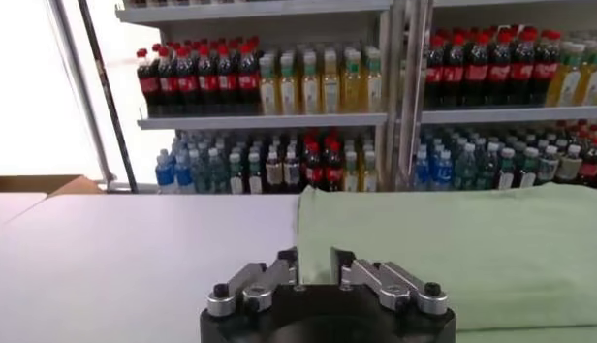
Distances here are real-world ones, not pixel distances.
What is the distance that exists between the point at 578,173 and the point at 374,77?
0.817 meters

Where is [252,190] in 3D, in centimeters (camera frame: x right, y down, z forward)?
(-17.7, 7.2, 122.3)

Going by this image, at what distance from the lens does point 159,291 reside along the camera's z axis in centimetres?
28.7

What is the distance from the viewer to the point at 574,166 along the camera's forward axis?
1.107 m

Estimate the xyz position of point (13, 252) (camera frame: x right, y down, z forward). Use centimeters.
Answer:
(-31.8, 9.0, 34.9)

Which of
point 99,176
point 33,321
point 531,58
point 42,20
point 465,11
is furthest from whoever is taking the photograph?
point 99,176

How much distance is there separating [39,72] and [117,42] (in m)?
0.527

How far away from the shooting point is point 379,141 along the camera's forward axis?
1.208m

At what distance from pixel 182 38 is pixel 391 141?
0.970m

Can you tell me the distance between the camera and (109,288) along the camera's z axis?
0.293 meters

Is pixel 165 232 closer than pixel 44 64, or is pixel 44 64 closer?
pixel 165 232

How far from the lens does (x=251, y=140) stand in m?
1.357

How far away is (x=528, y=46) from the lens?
3.313 feet

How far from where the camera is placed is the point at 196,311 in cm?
26.5

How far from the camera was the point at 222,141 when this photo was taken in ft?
4.226

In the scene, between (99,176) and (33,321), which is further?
(99,176)

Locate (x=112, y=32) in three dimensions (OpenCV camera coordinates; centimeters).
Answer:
(-93.7, -70.0, 160.8)

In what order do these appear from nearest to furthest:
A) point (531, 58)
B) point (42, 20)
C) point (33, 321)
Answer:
point (33, 321)
point (531, 58)
point (42, 20)

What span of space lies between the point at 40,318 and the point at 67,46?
6.122 feet

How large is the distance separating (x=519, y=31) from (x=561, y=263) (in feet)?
3.858

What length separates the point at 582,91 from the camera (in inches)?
40.83

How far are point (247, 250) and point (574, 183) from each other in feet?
4.373
